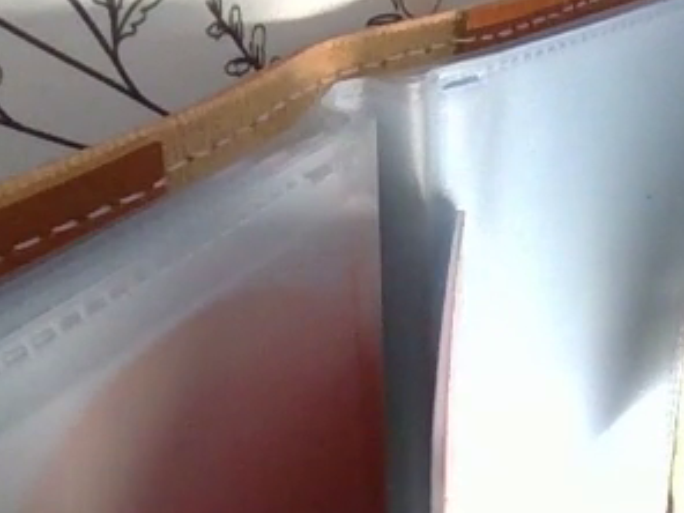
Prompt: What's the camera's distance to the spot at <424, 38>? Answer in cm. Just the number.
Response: 10.7

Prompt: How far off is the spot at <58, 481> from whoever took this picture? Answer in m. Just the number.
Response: 0.074

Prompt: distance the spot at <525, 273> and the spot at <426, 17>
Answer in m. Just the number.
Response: 0.032

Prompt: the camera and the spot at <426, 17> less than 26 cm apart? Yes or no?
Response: Yes.

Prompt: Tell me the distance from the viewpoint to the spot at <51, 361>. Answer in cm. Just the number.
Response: 7.2

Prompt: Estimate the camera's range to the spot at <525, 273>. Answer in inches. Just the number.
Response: 4.7

